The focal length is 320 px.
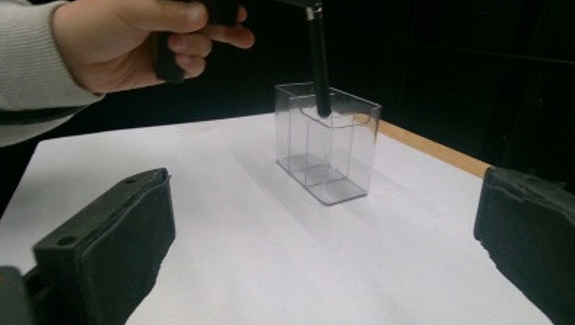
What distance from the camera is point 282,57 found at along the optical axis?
110.8 cm

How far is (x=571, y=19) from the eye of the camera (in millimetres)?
1318

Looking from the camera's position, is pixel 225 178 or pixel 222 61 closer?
pixel 225 178

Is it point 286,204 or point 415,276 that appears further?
point 286,204

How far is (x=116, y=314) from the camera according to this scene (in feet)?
0.218

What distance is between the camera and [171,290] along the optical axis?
0.225 metres

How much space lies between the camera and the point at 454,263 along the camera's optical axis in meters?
0.258

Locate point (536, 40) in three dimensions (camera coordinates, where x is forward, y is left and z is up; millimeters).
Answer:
(1342, -1085, 535)

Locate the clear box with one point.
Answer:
(336, 152)

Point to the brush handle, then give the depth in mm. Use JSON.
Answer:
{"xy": [317, 56], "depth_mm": 242}

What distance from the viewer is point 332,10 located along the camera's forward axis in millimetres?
1281

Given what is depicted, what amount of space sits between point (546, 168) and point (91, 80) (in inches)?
86.89

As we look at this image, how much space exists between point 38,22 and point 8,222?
178 millimetres

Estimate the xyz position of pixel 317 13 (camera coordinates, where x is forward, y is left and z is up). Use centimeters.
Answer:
(23.1, -2.2, 11.0)

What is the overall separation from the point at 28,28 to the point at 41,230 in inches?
6.52

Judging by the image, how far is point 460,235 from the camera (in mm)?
291

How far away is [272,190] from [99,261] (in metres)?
0.296

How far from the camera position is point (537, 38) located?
1332mm

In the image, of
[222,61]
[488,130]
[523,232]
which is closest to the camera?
[523,232]
